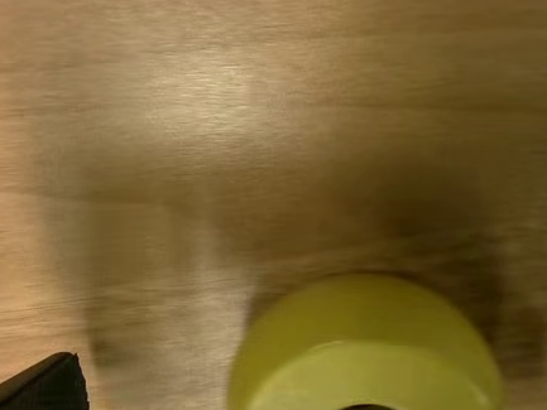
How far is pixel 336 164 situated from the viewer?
84mm

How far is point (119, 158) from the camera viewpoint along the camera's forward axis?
0.09 m

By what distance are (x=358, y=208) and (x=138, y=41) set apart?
0.04 metres

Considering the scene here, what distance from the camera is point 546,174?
0.08 m

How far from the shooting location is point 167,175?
0.09m

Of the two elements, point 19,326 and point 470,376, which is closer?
point 470,376

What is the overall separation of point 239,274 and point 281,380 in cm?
2.4

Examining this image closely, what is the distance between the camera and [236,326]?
97mm

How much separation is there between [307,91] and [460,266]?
42mm

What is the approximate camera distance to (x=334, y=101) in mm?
80

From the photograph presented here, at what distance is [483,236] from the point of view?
86 mm

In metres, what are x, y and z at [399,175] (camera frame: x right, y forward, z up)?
(0.022, 0.083, 0.005)

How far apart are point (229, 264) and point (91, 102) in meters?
0.04

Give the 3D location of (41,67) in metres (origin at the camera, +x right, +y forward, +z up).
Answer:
(-0.038, 0.083, 0.022)

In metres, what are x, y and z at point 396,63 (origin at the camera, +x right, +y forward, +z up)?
(0.019, 0.077, 0.022)

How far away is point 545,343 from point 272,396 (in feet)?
0.18

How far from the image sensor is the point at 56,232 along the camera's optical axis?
0.308 ft

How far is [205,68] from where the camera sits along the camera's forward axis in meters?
0.08

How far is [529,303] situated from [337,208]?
4.1 centimetres
